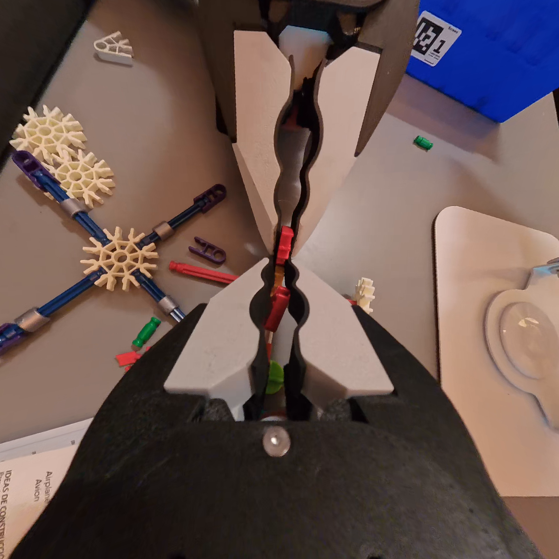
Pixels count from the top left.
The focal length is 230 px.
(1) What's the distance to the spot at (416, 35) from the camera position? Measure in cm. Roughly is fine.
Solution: ~22 centimetres
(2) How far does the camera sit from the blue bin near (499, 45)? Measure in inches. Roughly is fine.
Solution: ~8 inches
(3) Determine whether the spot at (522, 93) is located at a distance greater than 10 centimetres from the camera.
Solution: Yes
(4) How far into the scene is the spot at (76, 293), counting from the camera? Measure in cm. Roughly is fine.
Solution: ~13 centimetres
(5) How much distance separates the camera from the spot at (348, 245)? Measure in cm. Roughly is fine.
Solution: ~19 centimetres
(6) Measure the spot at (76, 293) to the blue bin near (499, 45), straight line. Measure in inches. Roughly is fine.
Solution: ~15 inches
